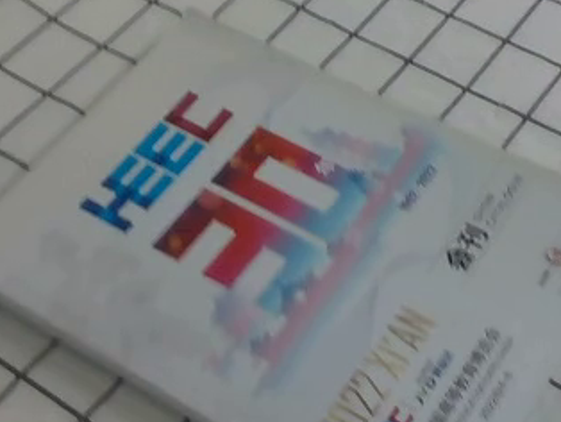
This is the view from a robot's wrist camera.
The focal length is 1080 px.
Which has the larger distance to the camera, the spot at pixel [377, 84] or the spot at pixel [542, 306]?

The spot at pixel [377, 84]

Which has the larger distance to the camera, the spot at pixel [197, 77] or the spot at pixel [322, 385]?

The spot at pixel [197, 77]

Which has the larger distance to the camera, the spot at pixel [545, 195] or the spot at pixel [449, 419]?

The spot at pixel [545, 195]

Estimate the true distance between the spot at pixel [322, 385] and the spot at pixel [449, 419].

Approximately 6.0 cm

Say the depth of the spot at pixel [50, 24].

Approximately 66.0 cm

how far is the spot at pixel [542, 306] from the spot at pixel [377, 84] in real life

Approximately 17.2 cm

